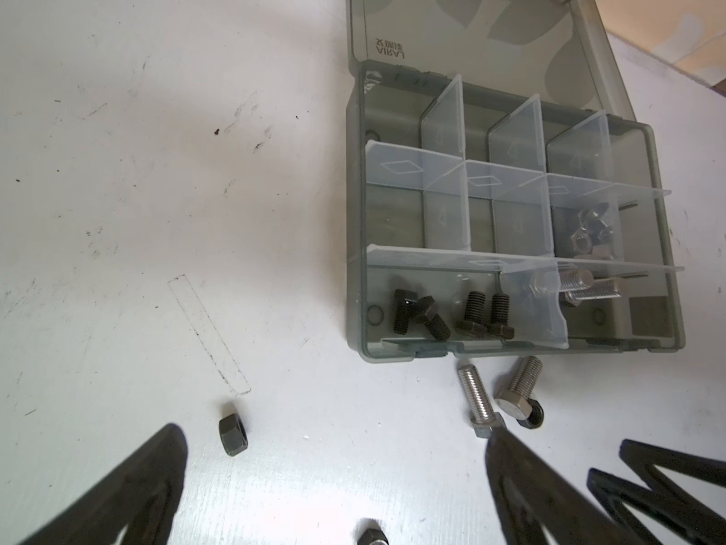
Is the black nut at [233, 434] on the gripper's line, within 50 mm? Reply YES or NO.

NO

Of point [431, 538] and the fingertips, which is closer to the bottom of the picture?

point [431, 538]

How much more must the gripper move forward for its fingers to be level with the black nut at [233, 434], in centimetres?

~6.4 cm

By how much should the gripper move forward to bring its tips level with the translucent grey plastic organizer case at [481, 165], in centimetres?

~16.8 cm

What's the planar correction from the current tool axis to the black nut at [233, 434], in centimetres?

6.4 cm left, 8.2 cm down

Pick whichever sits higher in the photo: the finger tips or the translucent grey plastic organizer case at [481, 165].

the translucent grey plastic organizer case at [481, 165]

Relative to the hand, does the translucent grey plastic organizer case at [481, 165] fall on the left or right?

right

